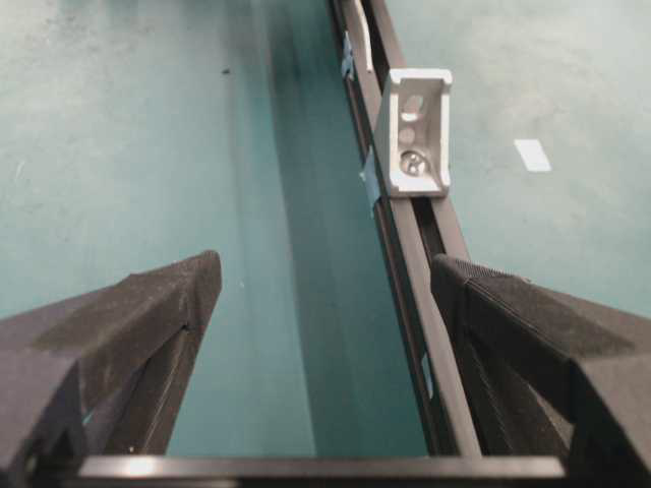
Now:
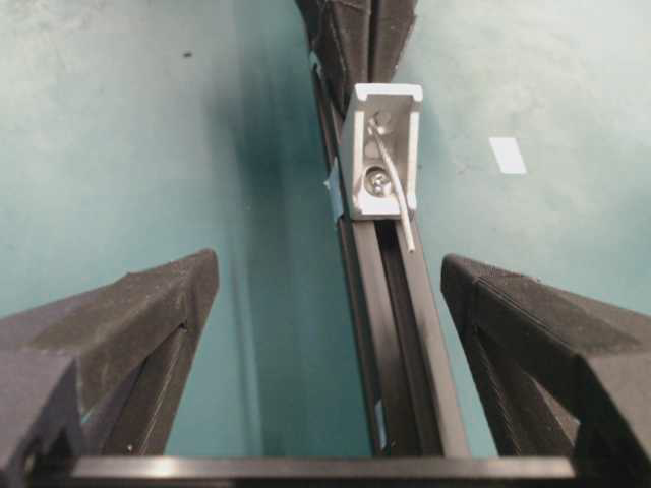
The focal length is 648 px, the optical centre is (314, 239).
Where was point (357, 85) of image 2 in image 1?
[391, 71]
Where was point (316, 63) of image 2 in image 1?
[348, 68]
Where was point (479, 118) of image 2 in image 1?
[503, 123]
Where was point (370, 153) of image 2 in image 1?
[404, 138]
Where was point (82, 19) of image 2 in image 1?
[128, 44]
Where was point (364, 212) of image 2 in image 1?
[401, 190]
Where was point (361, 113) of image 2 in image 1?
[395, 96]
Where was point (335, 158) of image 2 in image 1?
[370, 146]
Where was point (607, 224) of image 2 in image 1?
[634, 215]
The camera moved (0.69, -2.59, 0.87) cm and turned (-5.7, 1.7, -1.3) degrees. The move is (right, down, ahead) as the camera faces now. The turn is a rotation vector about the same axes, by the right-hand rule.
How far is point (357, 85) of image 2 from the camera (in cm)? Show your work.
Same point in image 1: (391, 71)
Lens distortion: small
With the camera's turn undone = (391, 71) rotated by (5.7, -1.7, 1.3) degrees = (378, 2)
Disparity in y = 2 − 85 = -83 px
Pixels from centre = 2 − 239 = -237 px
Depth = (focal length × move down − pixels from centre × move ahead) / disparity = (648 × (-2.59) − (-237) × 0.87) / (-83) = (-1678.32 − (-206.19)) / (-83) = -1472.13 / (-83) = 17.7 cm
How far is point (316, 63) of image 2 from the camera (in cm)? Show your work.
Same point in image 1: (348, 68)
Lens distortion: small
With the camera's turn undone = (348, 68) rotated by (5.7, -1.7, 1.3) degrees = (334, -2)
Disparity in y = -2 − 63 = -65 px
Pixels from centre = -2 − 239 = -241 px
Depth = (focal length × move down − pixels from centre × move ahead) / disparity = (648 × (-2.59) − (-241) × 0.87) / (-65) = (-1678.32 − (-209.67)) / (-65) = -1468.65 / (-65) = 22.6 cm
